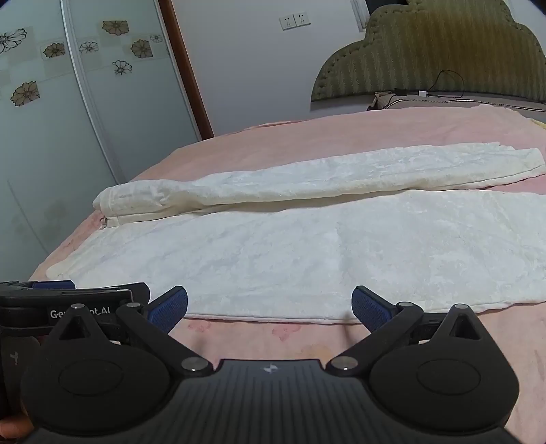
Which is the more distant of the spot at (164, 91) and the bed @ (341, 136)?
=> It's the spot at (164, 91).
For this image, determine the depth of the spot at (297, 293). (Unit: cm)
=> Its depth is about 21.0 cm.
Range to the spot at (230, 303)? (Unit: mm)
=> 216 mm, roughly.
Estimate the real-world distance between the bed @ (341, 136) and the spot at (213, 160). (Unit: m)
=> About 0.313 m apart.
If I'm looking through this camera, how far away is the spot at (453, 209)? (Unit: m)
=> 0.238 m from the camera.
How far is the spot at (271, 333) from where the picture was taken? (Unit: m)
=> Somewhere near 0.186 m.
